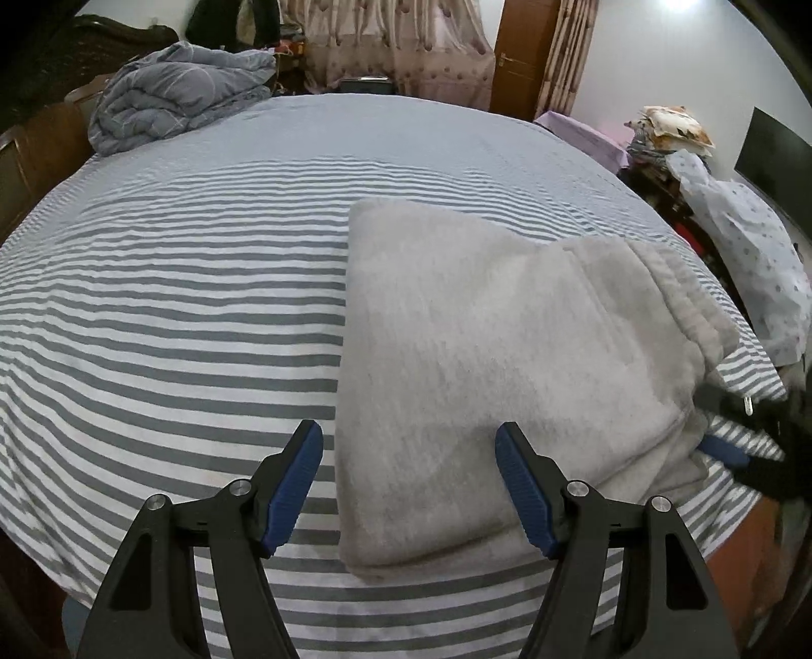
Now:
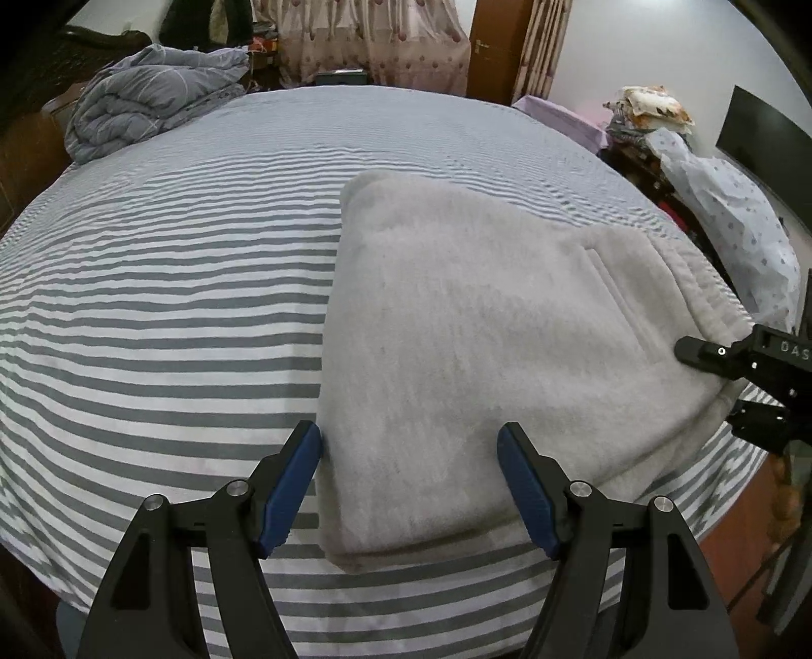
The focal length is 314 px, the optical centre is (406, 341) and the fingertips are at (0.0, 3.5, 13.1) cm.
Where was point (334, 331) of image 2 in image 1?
[347, 351]
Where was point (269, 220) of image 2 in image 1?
[300, 235]
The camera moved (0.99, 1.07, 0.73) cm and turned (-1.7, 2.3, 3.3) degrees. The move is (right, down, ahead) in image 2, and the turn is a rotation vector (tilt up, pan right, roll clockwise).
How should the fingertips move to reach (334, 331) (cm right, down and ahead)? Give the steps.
In image 1: (347, 351)
Lens distortion: too large to triangulate
Estimated depth ~ 14.4 cm
Right of the camera = (x - centre x) * depth / focal length = (334 - 406) * 14.4 / 314 = -3.3 cm
Down from the camera = (y - centre y) * depth / focal length = (331 - 341) * 14.4 / 314 = -0.5 cm
Offset = (right, down, depth) - fingertips = (-3.3, -0.5, 14.4) - (0.0, 3.5, 13.1) = (-3.3, -4.0, 1.3) cm
Would the fingertips close on that exact spot? no
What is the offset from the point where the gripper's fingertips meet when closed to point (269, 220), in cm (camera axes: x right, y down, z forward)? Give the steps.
In image 1: (300, 235)
Lens distortion: too large to triangulate
Estimated depth ~ 24.9 cm
Right of the camera ~ -12.5 cm
Down from the camera ~ -10.9 cm
Offset = (right, down, depth) - fingertips = (-12.5, -10.9, 24.9) - (0.0, 3.5, 13.1) = (-12.5, -14.4, 11.8) cm
Would the fingertips close on that exact spot? no
